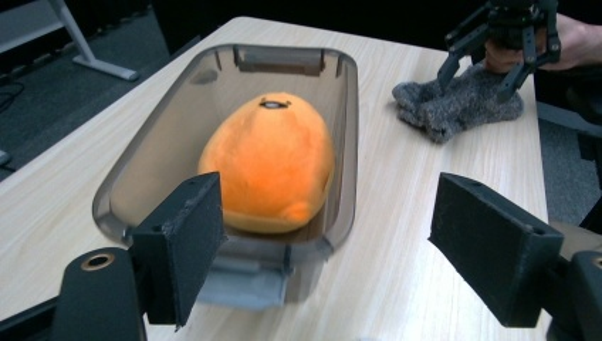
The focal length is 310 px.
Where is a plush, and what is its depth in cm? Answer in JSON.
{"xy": [269, 149], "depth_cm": 25.3}
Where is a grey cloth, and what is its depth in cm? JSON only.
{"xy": [450, 111], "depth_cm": 39.2}
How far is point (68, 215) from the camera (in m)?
0.340
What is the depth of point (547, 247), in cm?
6.5
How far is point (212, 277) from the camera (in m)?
0.179
